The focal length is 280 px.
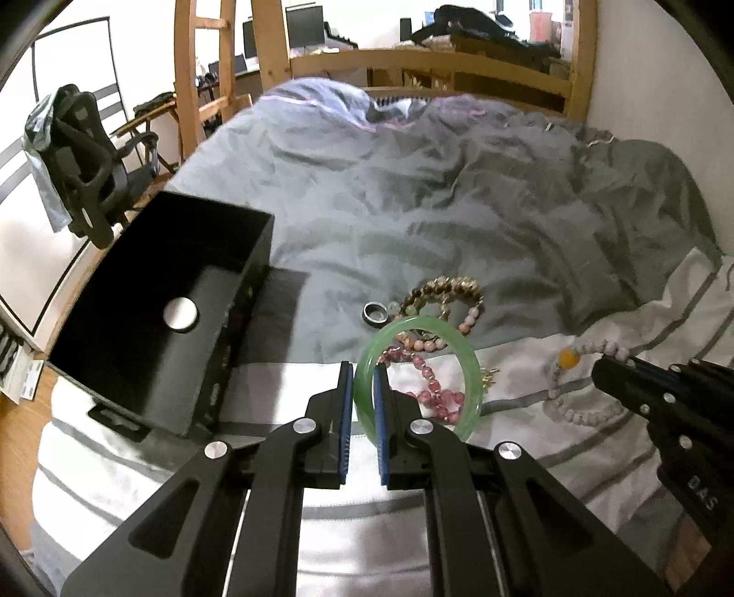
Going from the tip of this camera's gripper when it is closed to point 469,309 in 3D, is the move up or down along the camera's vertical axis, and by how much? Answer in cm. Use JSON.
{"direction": "up", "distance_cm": 3.2}

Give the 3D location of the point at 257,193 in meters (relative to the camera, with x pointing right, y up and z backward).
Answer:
(-0.129, 0.134, -0.305)

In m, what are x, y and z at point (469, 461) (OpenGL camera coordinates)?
(0.028, -0.041, -0.064)

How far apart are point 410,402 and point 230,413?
138mm

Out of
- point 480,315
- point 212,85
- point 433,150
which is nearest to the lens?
point 480,315

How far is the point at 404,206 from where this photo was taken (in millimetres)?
320

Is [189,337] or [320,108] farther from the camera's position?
[320,108]

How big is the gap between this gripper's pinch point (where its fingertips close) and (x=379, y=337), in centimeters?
2.2

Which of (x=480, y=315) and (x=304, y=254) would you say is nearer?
(x=480, y=315)

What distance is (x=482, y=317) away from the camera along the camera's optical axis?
8.58 inches

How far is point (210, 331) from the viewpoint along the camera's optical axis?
0.662 ft

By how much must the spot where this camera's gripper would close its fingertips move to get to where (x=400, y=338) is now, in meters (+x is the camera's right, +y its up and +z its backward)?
(0.027, 0.010, -0.080)

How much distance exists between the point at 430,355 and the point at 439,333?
0.065 m

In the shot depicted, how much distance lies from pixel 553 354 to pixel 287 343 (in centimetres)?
20.9

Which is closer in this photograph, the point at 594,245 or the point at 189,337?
the point at 189,337

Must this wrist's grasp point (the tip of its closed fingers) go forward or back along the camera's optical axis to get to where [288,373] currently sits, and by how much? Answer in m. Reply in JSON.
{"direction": "forward", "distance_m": 0.058}

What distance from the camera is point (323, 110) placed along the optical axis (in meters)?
0.437

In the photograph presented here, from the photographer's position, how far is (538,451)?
0.482 feet

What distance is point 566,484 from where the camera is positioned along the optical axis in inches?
5.01

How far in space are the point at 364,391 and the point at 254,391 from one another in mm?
98

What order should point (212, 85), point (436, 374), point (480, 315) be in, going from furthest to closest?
point (212, 85), point (480, 315), point (436, 374)

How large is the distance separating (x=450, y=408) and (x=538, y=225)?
214 millimetres

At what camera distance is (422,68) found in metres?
0.636

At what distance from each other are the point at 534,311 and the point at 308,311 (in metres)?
0.190

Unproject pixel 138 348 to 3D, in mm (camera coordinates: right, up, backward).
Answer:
(-181, -34, -172)

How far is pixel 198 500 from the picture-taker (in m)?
0.047

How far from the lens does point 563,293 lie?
0.222m
